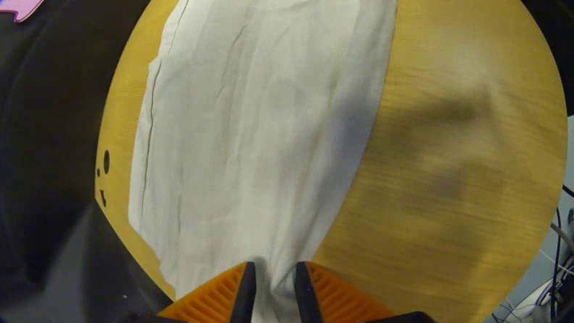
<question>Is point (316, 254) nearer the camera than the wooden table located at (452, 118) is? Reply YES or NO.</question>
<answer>NO</answer>
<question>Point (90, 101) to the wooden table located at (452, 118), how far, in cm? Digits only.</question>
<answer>65.9</answer>
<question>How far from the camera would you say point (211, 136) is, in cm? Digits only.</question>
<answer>18.2</answer>
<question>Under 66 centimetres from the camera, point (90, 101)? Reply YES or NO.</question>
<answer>YES</answer>
